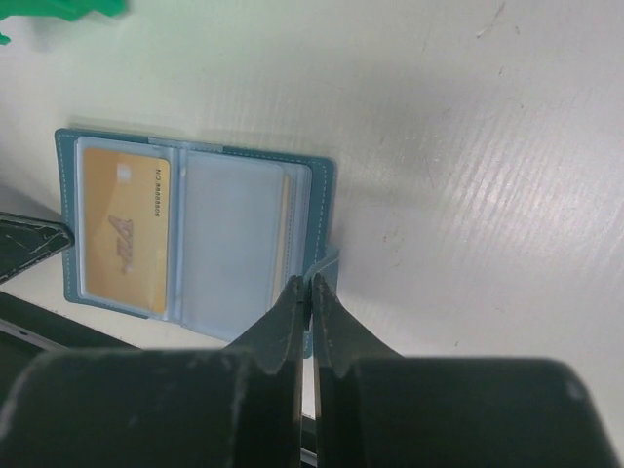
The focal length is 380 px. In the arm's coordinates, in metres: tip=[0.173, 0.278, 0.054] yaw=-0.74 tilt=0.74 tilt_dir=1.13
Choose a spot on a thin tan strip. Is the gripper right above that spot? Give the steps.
Thin tan strip: at (284, 219)
Going straight down, the gripper lands at: (326, 255)
Offset right in the picture ≈ -0.023 m
Offset up in the picture ≈ 0.017 m
Picture right, in the arm's axes = (cos(yaw), sin(yaw)) = (cos(-0.74), sin(-0.74)) = (0.738, -0.674)
Picture up, in the arm's axes = (-sin(yaw), cos(yaw)) = (0.674, 0.738)
Move = offset right · picture right + offset up · picture up = -0.023 · (0.738, -0.674) + 0.017 · (0.674, 0.738) = (-0.006, 0.028) m
Goal = tip + move = (0.173, 0.278) + (-0.006, 0.028) = (0.167, 0.306) m
Length of the move = √((-0.006)² + 0.028²) = 0.029 m
Lined up (within 0.02 m)? 0.029 ≥ 0.02, so no
